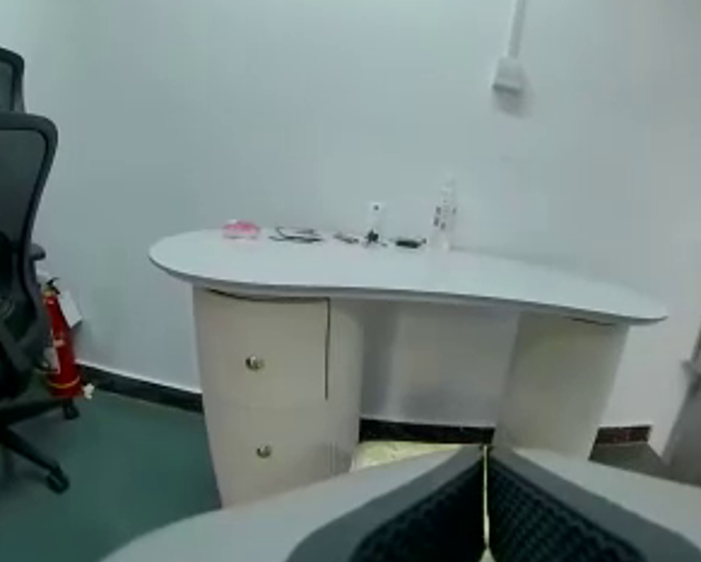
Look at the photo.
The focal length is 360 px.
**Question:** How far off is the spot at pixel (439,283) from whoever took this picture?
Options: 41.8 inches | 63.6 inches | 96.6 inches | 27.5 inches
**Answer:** 27.5 inches

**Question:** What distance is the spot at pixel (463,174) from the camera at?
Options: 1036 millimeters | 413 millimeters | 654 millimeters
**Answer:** 1036 millimeters

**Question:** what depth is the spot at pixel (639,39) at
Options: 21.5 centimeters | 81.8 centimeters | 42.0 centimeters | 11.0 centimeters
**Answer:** 81.8 centimeters

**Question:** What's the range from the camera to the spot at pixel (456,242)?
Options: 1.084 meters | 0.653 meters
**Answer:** 1.084 meters

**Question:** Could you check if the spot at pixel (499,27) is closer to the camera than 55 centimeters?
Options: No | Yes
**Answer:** No

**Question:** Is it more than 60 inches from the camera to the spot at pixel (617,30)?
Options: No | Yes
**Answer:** No

